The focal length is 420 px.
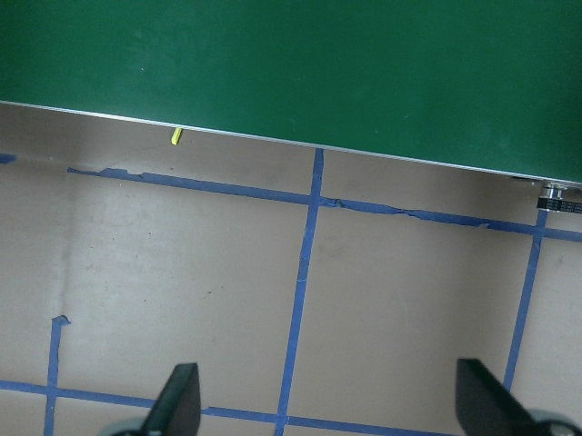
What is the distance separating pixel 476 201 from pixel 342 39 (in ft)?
0.720

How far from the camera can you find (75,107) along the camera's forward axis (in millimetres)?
349

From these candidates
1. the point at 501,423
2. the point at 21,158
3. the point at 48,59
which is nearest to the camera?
the point at 501,423

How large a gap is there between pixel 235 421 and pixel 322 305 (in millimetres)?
163

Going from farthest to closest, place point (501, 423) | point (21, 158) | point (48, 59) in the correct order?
point (21, 158), point (48, 59), point (501, 423)

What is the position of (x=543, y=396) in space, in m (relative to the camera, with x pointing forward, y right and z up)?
(0.467, 0.277, -0.200)

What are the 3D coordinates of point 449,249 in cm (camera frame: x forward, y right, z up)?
(44.7, 16.5, -3.4)

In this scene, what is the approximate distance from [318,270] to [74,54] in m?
0.300

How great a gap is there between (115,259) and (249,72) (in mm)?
240

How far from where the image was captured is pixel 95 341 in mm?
450

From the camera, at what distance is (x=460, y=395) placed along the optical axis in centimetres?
14.0

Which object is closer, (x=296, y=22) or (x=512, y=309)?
(x=296, y=22)

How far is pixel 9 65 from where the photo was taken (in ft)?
1.136

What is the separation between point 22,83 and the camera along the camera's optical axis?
347 millimetres

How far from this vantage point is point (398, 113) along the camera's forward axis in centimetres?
35.9

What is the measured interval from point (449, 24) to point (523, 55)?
69 mm

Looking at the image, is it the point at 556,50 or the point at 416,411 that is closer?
the point at 556,50

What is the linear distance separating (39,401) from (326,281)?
33.9cm

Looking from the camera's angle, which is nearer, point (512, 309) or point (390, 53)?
point (390, 53)

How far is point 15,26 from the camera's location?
345 millimetres

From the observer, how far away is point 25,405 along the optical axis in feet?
1.496

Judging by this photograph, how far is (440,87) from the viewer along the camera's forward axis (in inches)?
14.13

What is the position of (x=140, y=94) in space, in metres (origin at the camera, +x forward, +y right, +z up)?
(0.351, -0.129, 0.102)
